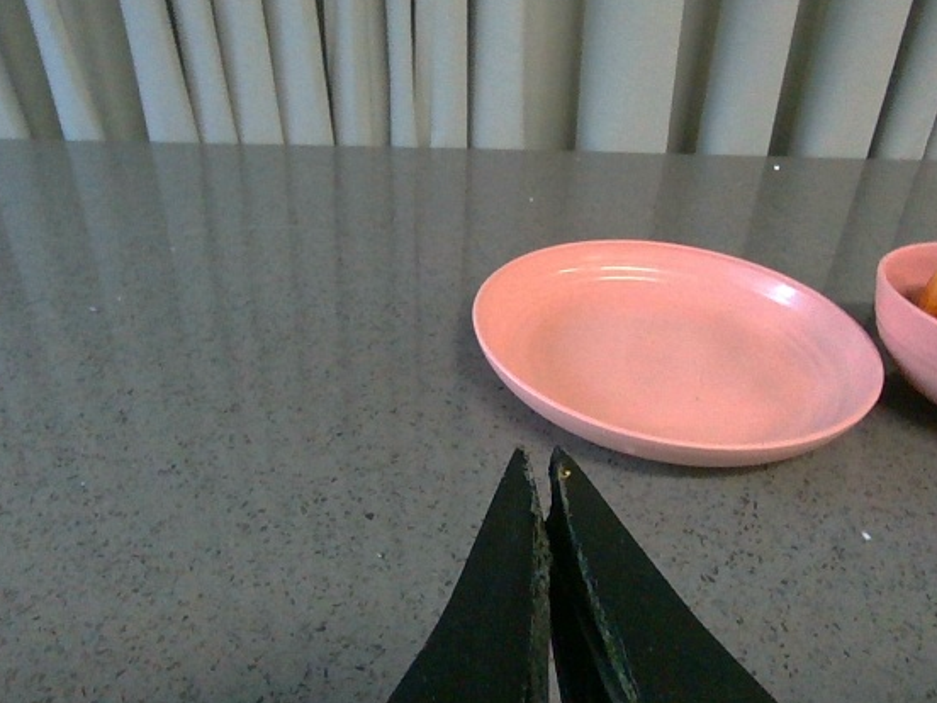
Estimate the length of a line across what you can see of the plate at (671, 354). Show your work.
True size ≈ 18.3 cm
Edge pixels: (472, 313), (878, 394)
Size in the image = √((878 − 472)² + (394 − 313)²) = 414 px
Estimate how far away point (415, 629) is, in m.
0.213
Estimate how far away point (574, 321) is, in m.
0.379
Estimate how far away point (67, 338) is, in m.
0.367
